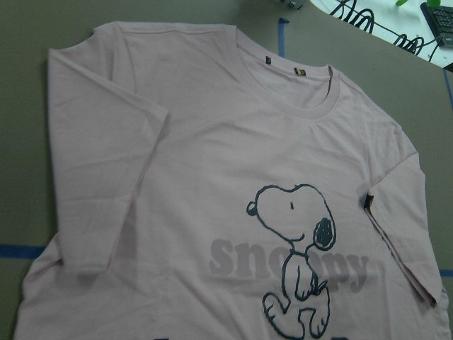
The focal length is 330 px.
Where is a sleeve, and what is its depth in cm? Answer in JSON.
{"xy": [104, 127], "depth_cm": 30.8}
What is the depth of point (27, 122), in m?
0.280
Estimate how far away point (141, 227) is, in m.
0.296
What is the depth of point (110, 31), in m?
0.342
